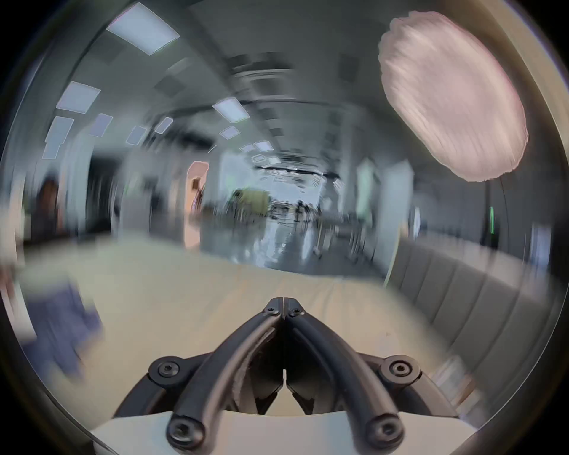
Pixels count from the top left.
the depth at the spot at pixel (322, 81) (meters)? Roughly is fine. 3.1
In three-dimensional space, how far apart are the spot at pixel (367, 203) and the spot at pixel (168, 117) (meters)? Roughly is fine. 7.0
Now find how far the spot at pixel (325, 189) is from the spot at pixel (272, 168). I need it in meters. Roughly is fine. 2.1
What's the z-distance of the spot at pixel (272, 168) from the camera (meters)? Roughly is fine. 5.9
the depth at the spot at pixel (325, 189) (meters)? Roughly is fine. 5.7
